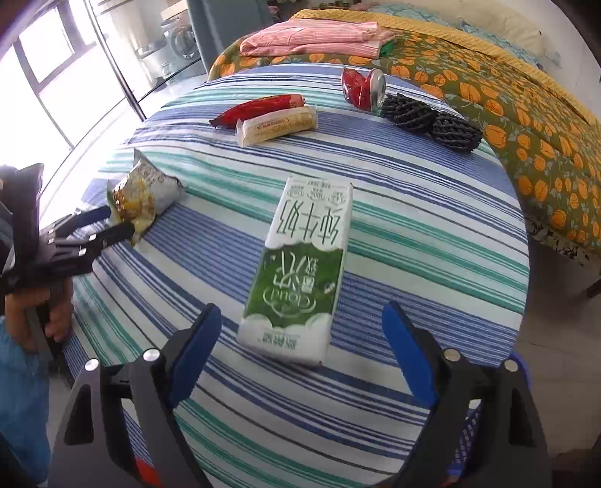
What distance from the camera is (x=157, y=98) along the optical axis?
146.2 cm

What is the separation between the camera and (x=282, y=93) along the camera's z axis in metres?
0.319

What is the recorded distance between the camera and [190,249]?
19.1 centimetres

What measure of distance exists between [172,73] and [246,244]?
9.236ft

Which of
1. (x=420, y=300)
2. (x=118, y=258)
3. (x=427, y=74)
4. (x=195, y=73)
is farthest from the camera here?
(x=195, y=73)

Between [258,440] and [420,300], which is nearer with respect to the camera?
[258,440]

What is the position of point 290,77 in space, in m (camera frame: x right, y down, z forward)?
(-0.019, -0.312, 0.355)

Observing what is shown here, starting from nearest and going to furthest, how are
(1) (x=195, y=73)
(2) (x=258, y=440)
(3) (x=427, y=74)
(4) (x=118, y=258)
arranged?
(2) (x=258, y=440) → (4) (x=118, y=258) → (3) (x=427, y=74) → (1) (x=195, y=73)

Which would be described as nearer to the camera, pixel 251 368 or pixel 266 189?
pixel 251 368

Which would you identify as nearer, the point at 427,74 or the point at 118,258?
the point at 118,258

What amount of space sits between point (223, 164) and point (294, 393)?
23.4 cm

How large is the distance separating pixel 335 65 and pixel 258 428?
22.41 inches

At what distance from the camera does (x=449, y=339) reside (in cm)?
13.0

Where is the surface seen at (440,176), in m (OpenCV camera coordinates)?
(0.143, -0.070, 0.202)

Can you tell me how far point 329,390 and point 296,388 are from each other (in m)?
0.021

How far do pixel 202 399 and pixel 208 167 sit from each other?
0.232 m

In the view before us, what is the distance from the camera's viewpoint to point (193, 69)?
1.479 metres

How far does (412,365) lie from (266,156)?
23.2cm

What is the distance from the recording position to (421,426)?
103 millimetres

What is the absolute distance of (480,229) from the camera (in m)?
0.167

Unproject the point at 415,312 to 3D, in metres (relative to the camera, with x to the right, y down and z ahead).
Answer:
(0.080, 0.047, 0.144)

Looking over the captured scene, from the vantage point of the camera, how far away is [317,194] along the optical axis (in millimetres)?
154

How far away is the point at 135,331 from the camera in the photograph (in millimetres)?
157
